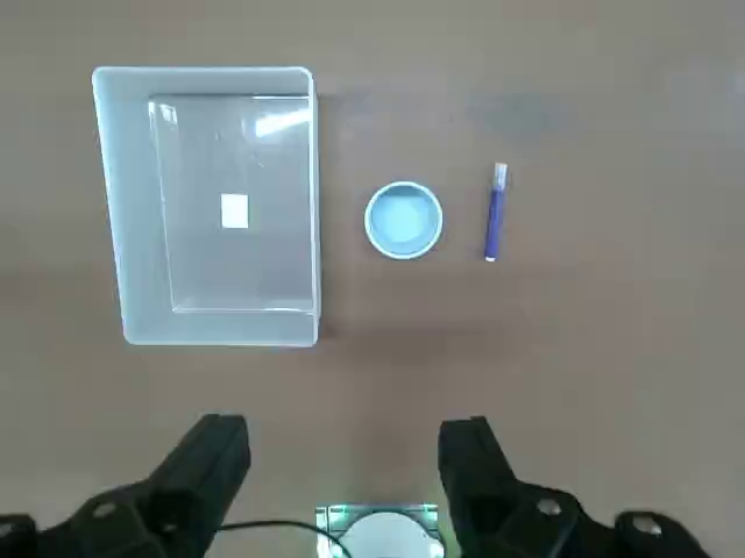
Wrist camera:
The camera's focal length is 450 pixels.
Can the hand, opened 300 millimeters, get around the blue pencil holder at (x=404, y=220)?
Yes

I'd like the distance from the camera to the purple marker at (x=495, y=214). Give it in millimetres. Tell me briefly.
That's 606 millimeters.

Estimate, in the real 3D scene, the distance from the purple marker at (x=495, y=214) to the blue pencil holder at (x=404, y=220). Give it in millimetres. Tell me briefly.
Estimated: 122 millimeters.

